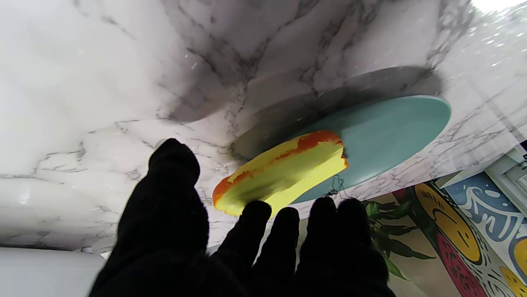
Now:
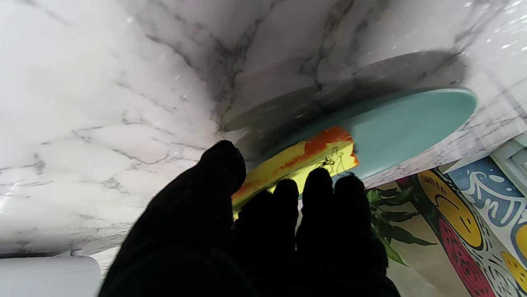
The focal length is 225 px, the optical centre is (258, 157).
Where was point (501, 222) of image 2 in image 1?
[499, 236]
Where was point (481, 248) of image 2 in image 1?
[479, 263]
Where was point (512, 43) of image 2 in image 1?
[479, 60]
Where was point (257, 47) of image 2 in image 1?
[267, 59]
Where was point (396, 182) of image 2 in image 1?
[393, 195]
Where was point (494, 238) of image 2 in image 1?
[492, 253]
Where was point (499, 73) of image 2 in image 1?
[473, 87]
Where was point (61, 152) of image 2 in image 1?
[101, 141]
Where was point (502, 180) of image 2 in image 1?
[498, 195]
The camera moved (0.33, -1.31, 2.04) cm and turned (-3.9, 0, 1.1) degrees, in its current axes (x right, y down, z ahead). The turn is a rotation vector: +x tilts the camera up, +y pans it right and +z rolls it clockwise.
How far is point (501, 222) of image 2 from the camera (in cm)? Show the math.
Same point in image 1: (499, 236)
Lens distortion: too large to triangulate
Estimated depth ≈ 66.4 cm
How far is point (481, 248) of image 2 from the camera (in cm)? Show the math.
Same point in image 1: (479, 263)
Lens distortion: small
Without the rotation = (479, 263) rotated by (3.9, 0, -1.1) degrees = (475, 241)
Parallax in y = 241 - 248 = -7 px, too small to triangulate
Estimated depth ≈ 64.6 cm
